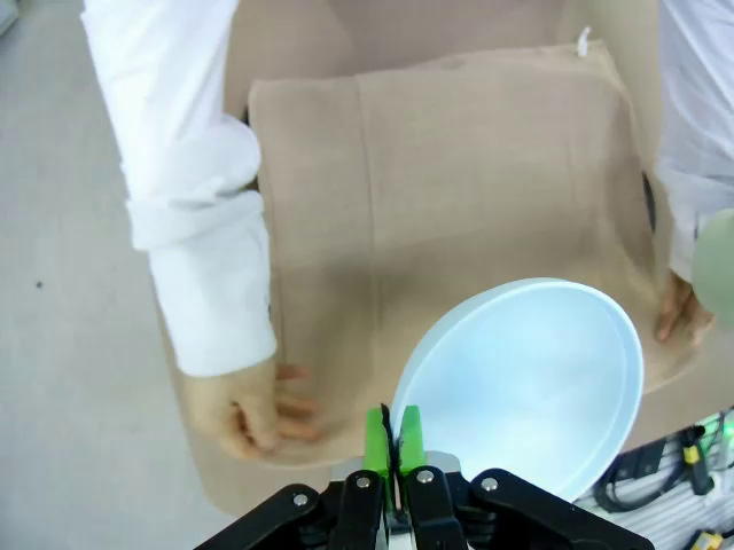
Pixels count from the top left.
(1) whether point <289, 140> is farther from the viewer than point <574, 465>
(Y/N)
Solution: Y
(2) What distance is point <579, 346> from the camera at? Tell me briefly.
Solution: The camera depth at point <579, 346> is 15.9 centimeters.
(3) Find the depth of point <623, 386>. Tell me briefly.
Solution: The camera depth at point <623, 386> is 16.3 centimeters.
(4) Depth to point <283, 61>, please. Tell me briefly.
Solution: Along the camera's viewing axis, point <283, 61> is 36.3 centimeters out.
